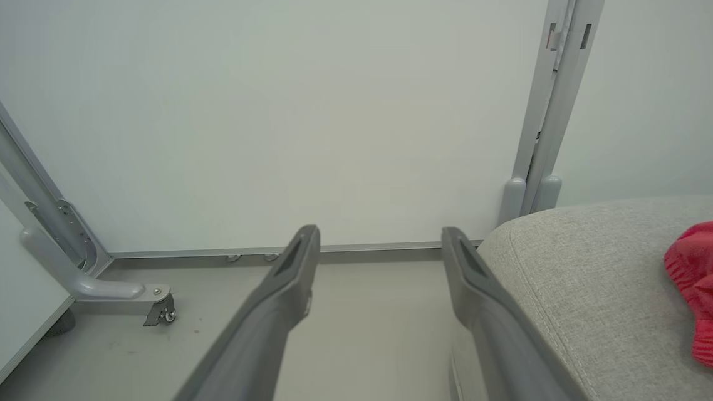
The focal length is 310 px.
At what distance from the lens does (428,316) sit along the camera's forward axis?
61.3 centimetres

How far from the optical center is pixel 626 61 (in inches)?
17.98

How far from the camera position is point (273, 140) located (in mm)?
573

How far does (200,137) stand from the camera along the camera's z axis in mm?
579

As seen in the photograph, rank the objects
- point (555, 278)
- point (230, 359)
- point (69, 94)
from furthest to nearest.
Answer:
point (69, 94), point (555, 278), point (230, 359)

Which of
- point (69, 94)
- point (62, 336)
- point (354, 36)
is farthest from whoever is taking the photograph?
point (62, 336)

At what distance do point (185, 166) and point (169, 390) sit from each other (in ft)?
1.351

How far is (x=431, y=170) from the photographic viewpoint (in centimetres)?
58.7

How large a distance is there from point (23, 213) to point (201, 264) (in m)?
0.357

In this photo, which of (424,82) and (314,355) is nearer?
(424,82)

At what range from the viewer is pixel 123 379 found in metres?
0.567

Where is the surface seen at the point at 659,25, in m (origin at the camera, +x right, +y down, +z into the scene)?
(0.449, -0.262, 0.423)

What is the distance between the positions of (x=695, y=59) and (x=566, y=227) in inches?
16.87

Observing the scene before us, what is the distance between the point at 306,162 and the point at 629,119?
1.903 ft

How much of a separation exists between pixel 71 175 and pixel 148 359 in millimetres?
408

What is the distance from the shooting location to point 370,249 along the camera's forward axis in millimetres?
706

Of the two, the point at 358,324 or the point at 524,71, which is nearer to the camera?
the point at 524,71

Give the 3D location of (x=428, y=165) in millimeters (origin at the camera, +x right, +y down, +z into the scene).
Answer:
(137, -65, 583)

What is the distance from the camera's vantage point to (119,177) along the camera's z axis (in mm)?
637

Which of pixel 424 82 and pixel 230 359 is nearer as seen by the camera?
pixel 230 359

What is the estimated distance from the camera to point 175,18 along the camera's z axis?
0.471 m

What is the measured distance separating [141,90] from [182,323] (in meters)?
0.470

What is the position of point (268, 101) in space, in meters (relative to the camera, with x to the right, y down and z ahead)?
(-0.149, -0.167, 0.535)
